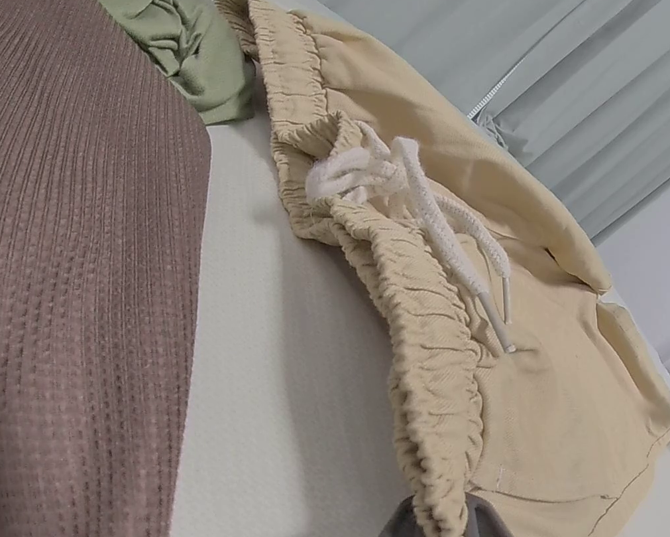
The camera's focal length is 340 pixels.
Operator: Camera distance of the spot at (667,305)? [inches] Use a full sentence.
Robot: Measured from the camera, the spot at (667,305) is 55.4 inches away.
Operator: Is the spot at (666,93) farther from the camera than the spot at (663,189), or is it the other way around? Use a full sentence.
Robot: Of the spot at (666,93) and the spot at (663,189), the one with the larger depth is the spot at (663,189).
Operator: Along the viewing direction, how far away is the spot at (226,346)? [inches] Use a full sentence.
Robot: From the viewpoint of this photo, the spot at (226,346) is 3.8 inches away.
